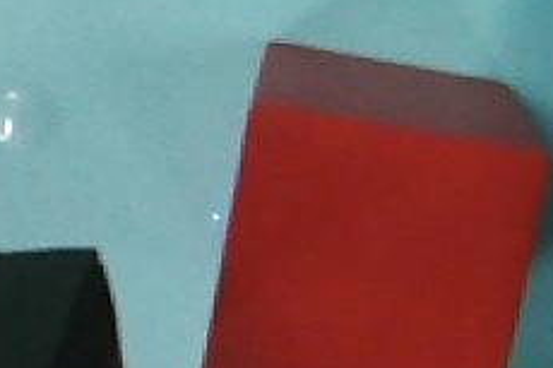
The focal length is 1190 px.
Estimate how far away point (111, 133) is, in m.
0.170
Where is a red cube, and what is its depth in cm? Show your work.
Pixel: (393, 186)
Edge pixels: (230, 216), (526, 269)
Span in pixels = sqrt((526 - 230)^2 + (269 - 216)^2) = 301 px
Actual span: about 3.2 cm
Depth = focal length * actual span / span in pixels = 1190 * 3.2 / 301 = 12.7 cm
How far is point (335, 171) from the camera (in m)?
0.125
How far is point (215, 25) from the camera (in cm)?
16.7
